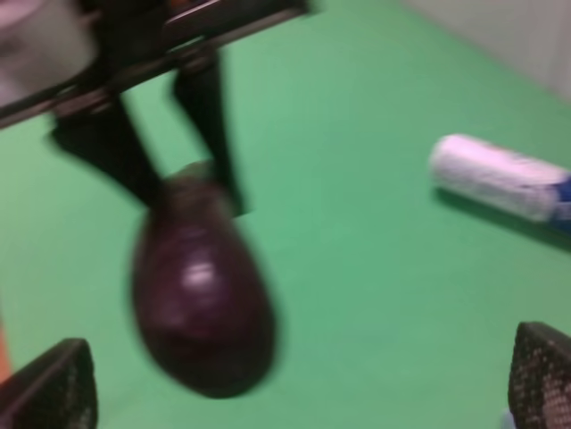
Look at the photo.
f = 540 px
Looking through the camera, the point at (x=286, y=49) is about sixty-five centimetres away.
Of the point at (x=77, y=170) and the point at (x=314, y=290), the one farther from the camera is the point at (x=77, y=170).
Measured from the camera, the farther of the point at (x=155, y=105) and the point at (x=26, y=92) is the point at (x=155, y=105).
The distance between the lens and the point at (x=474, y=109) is fifty-six centimetres.
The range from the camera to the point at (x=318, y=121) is fifty-six centimetres.
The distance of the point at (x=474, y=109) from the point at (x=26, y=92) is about forty-nine centimetres.
